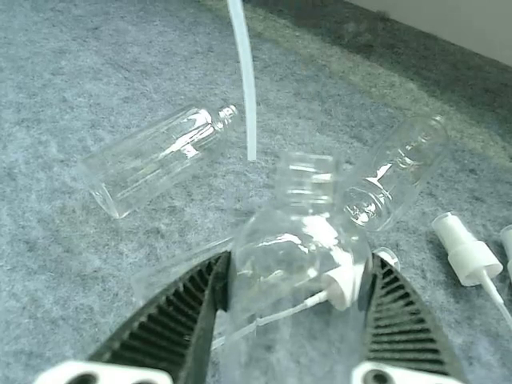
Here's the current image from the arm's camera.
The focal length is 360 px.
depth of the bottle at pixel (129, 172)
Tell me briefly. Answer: The depth of the bottle at pixel (129, 172) is 24.9 cm.
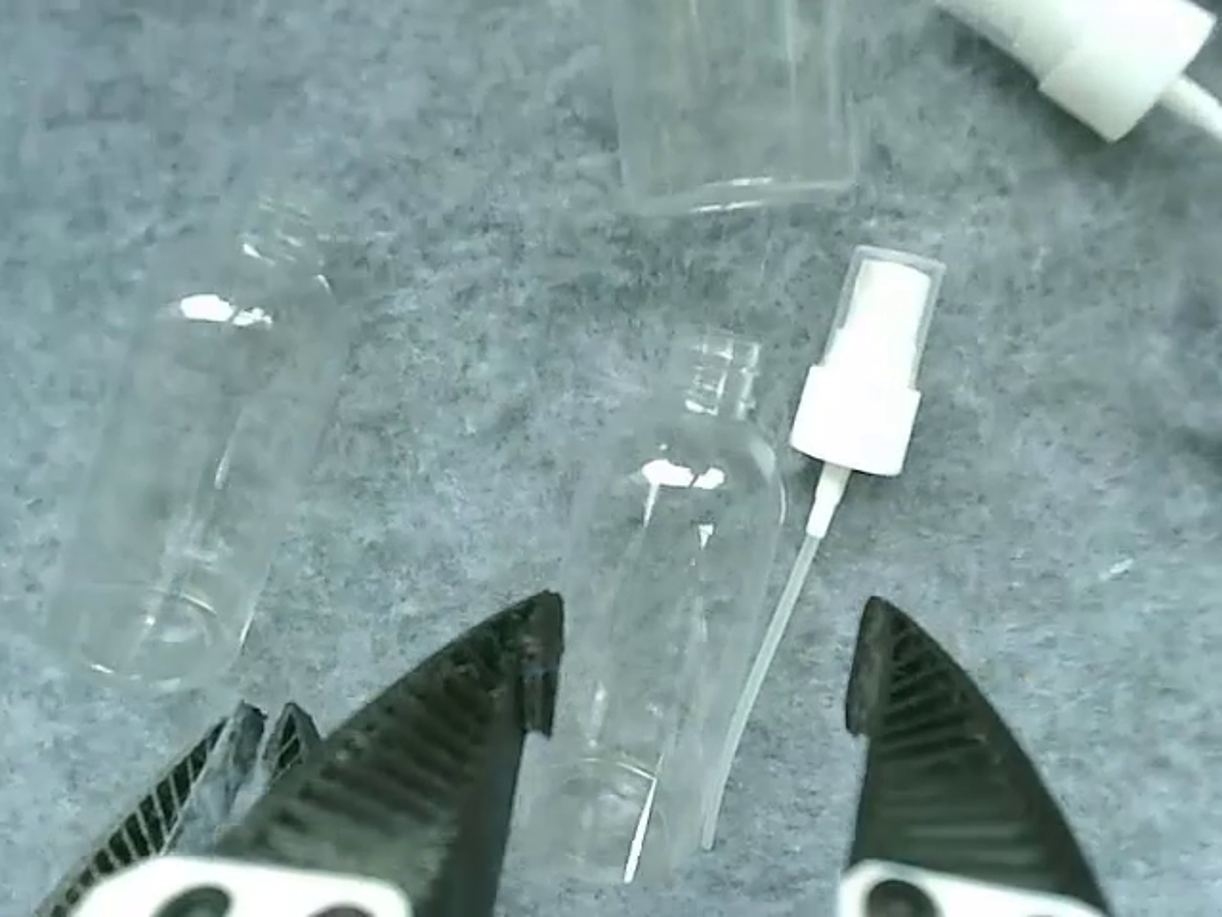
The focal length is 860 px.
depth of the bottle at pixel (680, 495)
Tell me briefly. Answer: The depth of the bottle at pixel (680, 495) is 19.1 cm.
